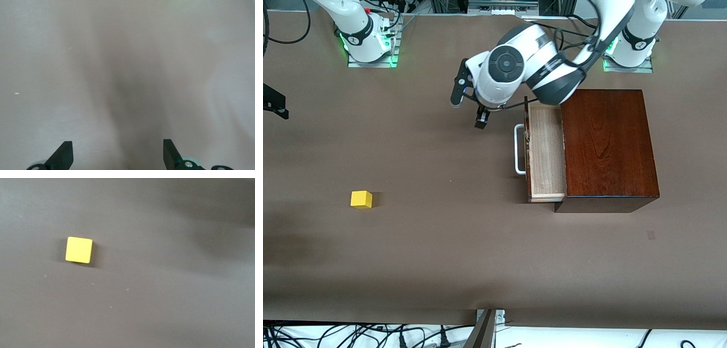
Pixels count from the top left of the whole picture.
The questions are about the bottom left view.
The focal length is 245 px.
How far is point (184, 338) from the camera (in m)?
0.57
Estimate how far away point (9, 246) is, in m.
0.55
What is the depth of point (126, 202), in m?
0.53
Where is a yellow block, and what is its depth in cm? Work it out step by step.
Pixel: (79, 250)
Opposite edges: (65, 248), (91, 251)
Span in pixels = √((91 - 65)² + (251 - 248)²) = 26 px
Real span ≈ 5.4 cm
Depth = focal length · real span / span in pixels = 245 · 5.4 / 26 = 50.9 cm
